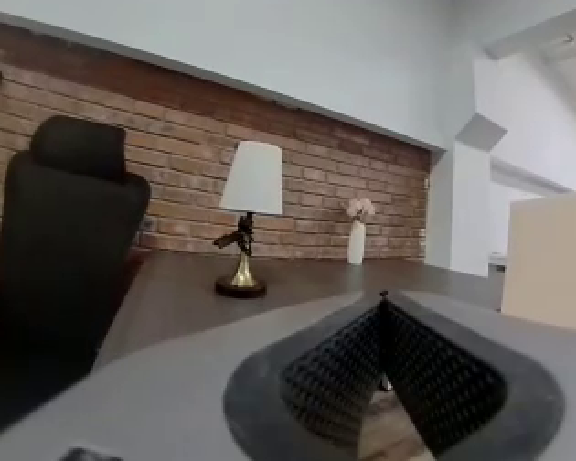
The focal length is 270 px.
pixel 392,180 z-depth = 4.8 feet
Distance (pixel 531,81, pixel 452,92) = 5.5 feet
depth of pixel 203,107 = 3.6 feet
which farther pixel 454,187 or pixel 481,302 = pixel 454,187
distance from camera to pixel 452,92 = 4.4 feet
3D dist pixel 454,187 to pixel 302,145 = 3.0 feet
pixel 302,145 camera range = 4.2 feet
